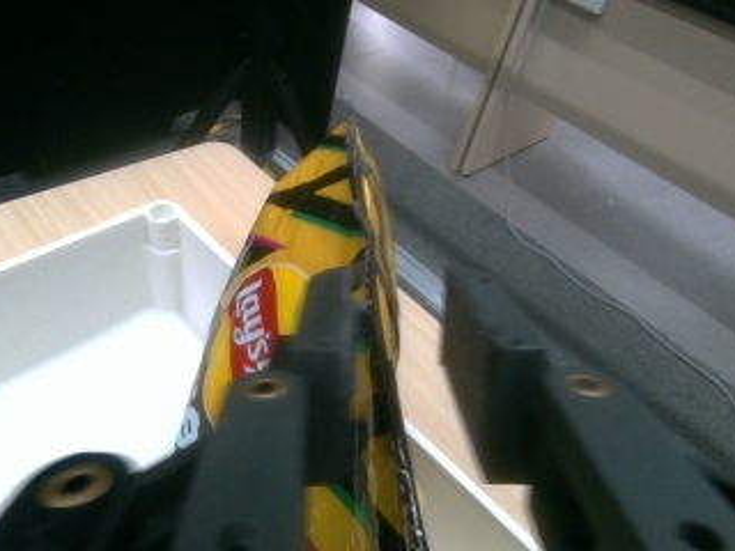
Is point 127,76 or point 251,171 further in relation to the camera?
point 127,76

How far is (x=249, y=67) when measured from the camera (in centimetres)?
127.9

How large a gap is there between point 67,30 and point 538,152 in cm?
156.7

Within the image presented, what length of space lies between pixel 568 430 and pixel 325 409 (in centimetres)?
3.4

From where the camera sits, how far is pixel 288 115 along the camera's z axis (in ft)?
4.382

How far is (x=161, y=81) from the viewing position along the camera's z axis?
3.995 ft

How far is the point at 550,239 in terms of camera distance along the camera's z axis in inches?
62.17

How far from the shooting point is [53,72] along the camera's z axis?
1048mm

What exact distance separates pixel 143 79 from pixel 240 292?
1.234m

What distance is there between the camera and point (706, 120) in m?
1.172

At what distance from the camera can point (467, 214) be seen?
1.579 meters

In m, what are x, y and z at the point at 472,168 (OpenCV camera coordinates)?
(0.352, -0.363, 1.707)

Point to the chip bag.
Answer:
(308, 288)

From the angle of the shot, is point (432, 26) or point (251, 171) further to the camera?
point (432, 26)

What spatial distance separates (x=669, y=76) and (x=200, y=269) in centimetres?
128.1

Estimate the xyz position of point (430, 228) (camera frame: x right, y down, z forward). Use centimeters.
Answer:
(18.6, -14.0, 149.9)

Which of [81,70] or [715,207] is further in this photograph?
[715,207]

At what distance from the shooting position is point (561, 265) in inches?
59.50
